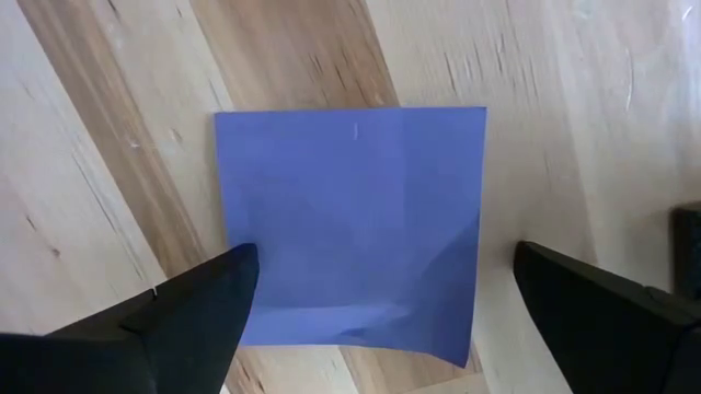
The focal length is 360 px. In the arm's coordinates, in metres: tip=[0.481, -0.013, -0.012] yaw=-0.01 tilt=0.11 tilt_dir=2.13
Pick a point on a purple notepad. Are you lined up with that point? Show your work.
Purple notepad: pixel (351, 223)
Spot straight below the gripper: (391, 259)
Error right in the image ≈ -0.011 m
Error up in the image ≈ 0.015 m
Image right, in the arm's axes = (cos(yaw), sin(yaw)) = (cos(-0.01), sin(-0.01)) = (1.000, -0.010)
Image up, in the arm's axes = (-sin(yaw), cos(yaw)) = (0.010, 1.000)
Move = error right * image right + error up * image up = -0.011 * (1.000, -0.010) + 0.015 * (0.010, 1.000) = (-0.011, 0.015) m
New position = tip + move = (0.481, -0.013) + (-0.011, 0.015) = (0.470, 0.002) m
Length of the move = sqrt((-0.011)^2 + 0.015^2) = 0.019 m
Lined up (within 0.02 m)? 0.019 < 0.02, so yes
